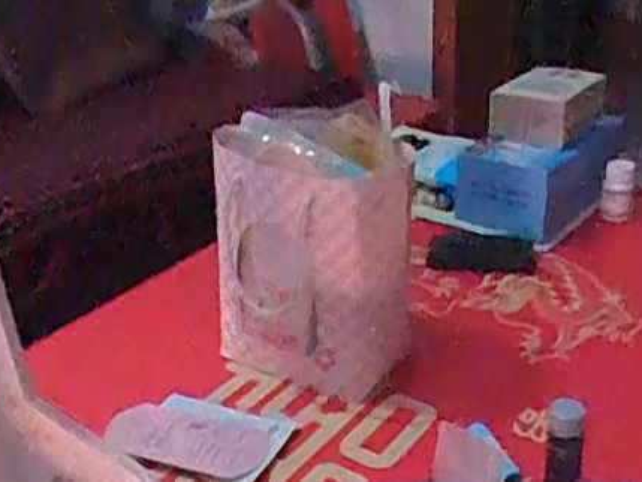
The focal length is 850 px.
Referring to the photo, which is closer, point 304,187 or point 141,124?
point 304,187

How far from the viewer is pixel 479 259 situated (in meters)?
0.912

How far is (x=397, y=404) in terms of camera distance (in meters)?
0.673

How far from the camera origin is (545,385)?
2.486 ft

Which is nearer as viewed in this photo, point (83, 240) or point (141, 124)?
point (141, 124)

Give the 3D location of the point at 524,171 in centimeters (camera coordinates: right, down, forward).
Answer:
(19.9, -6.8, 83.6)

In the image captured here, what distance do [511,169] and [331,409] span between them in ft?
1.048

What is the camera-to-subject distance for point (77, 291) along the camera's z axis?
891 mm

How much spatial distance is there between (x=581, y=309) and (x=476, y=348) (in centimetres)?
10.8

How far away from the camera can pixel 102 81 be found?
75.7cm

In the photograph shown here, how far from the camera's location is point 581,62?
2.787ft

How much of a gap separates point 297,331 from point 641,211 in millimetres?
453

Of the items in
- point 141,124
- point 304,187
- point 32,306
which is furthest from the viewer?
point 32,306

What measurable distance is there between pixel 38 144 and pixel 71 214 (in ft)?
0.252

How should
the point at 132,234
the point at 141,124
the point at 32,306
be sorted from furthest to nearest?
1. the point at 32,306
2. the point at 132,234
3. the point at 141,124

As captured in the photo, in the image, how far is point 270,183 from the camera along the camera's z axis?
61.8 cm

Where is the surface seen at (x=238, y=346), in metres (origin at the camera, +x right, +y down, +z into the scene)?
(-0.069, 0.089, 0.719)

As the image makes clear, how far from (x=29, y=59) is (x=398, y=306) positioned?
16.68 inches

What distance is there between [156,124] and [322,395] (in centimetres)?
27.2

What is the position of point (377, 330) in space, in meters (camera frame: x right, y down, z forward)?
(0.044, 0.069, 0.658)

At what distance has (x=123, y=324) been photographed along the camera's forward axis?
0.859m

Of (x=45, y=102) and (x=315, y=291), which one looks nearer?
(x=315, y=291)

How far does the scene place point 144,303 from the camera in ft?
2.772
